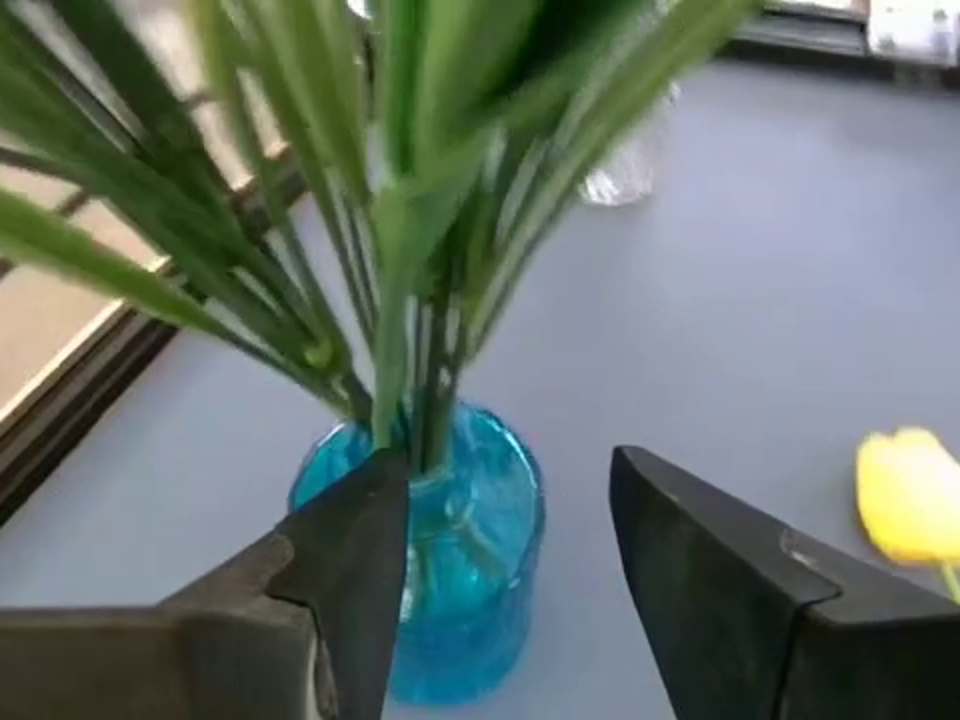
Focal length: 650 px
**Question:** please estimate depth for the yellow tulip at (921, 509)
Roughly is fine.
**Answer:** 8 inches

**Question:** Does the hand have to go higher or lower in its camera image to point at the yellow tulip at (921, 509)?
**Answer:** down

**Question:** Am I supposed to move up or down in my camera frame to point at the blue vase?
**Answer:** down

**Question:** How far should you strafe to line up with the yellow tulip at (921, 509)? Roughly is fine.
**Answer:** right: 6 inches

